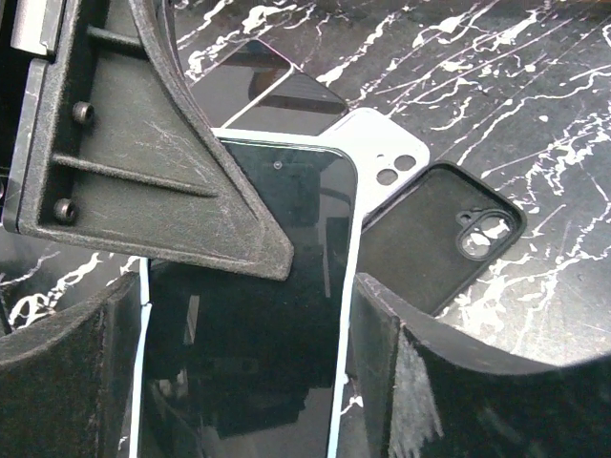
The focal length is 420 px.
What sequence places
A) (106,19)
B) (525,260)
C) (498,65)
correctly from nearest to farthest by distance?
(106,19) < (525,260) < (498,65)

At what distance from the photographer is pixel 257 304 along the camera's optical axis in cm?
14.2

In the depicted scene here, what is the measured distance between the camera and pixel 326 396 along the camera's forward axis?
5.74 inches

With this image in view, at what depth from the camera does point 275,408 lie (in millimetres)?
146

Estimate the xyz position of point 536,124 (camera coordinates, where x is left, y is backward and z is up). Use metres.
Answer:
(-0.162, -0.306, 0.074)

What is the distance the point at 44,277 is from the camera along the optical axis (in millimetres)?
334

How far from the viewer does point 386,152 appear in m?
0.315

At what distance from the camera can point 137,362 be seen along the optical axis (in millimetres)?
141

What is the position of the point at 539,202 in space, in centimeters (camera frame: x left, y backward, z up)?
(-15.1, -28.0, 1.7)

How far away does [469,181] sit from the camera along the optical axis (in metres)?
0.291

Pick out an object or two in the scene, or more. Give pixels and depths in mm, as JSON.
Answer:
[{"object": "white case", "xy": [386, 157], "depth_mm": 312}, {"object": "phone", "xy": [295, 219], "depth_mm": 140}]

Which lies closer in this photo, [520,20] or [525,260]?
[525,260]

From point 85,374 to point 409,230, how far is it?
9.09 inches

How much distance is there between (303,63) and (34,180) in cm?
31.4

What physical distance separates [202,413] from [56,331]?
7.6 centimetres

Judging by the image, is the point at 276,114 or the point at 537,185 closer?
the point at 537,185

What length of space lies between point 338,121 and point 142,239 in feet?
0.795

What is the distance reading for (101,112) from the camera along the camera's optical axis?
120 millimetres
